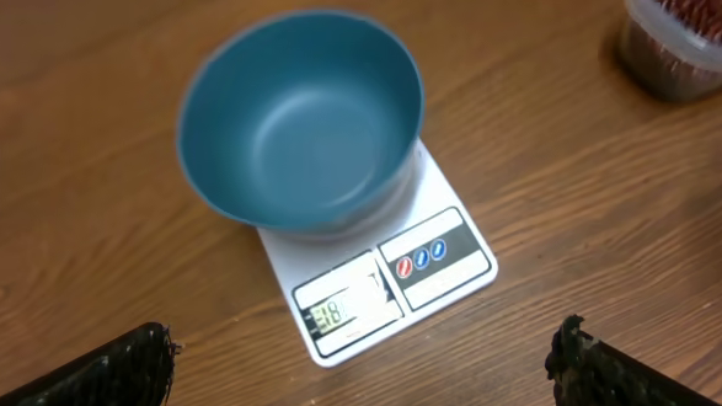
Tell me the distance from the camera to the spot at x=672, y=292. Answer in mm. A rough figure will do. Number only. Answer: 279
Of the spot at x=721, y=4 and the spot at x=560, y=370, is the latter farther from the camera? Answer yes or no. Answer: no
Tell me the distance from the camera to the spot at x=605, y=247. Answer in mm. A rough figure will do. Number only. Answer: 297
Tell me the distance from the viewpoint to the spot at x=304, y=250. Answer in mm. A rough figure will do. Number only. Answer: 308
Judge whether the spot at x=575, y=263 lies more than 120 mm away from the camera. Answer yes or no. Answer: yes
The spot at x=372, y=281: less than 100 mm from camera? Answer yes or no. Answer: no
